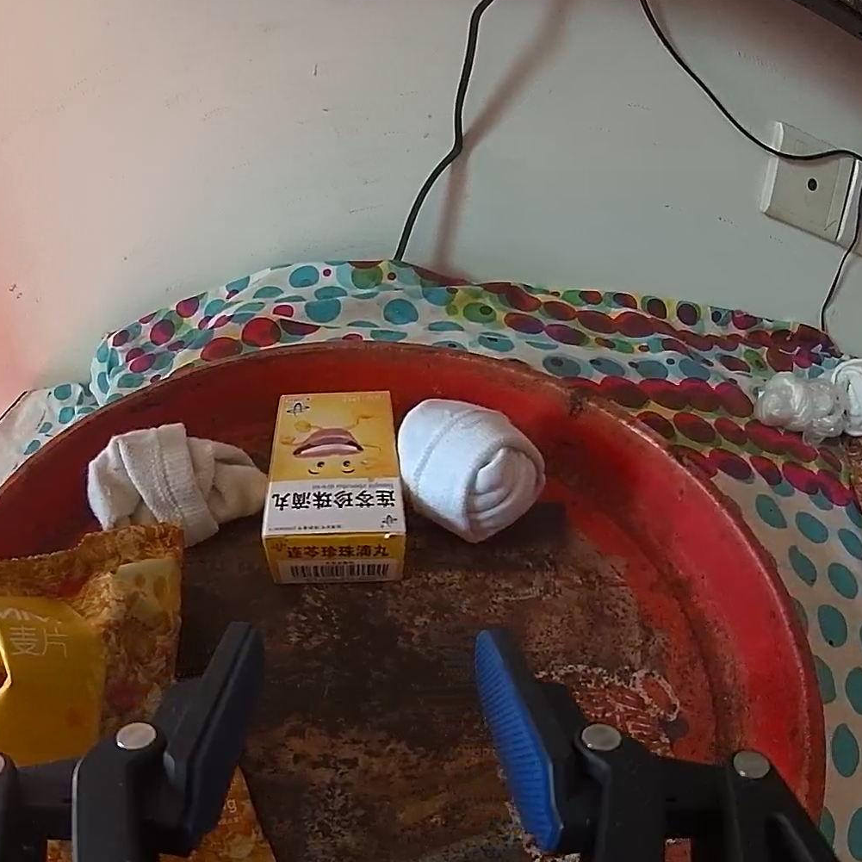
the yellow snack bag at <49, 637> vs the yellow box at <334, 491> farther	The yellow box.
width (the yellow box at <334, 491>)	5.1 cm.
